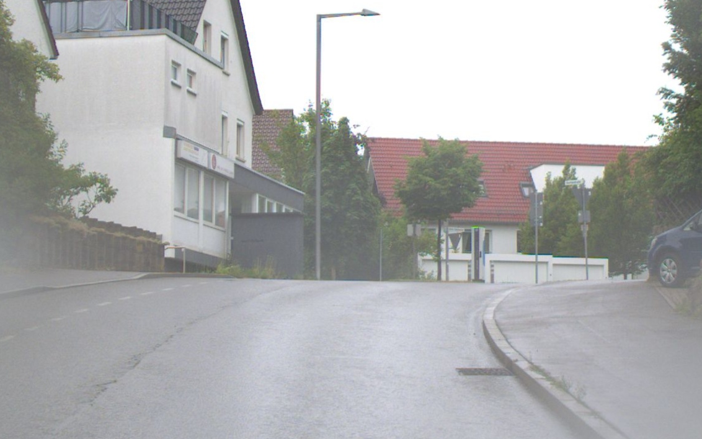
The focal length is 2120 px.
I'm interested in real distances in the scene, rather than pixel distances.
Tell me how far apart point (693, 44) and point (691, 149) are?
258 centimetres

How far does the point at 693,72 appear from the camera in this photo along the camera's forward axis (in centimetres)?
4041

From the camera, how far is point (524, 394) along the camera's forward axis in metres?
18.0

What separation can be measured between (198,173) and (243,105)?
36.3 feet

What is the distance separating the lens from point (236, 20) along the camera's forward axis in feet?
230

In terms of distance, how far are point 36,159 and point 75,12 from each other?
20.9m

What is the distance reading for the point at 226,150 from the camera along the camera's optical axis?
62.4 m

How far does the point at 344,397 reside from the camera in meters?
17.2

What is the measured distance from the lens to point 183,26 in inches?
2487

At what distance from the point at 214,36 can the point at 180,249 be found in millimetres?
18004

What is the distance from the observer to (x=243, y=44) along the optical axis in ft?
234

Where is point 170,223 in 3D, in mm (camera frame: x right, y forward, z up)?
(-5041, 59374, -111)

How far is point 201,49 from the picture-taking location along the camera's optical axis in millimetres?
61270

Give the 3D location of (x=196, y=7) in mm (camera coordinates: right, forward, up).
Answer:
(-4919, 67830, 6726)

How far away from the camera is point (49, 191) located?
4105 cm

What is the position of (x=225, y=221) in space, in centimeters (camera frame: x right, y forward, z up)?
(-370, 6259, -6)
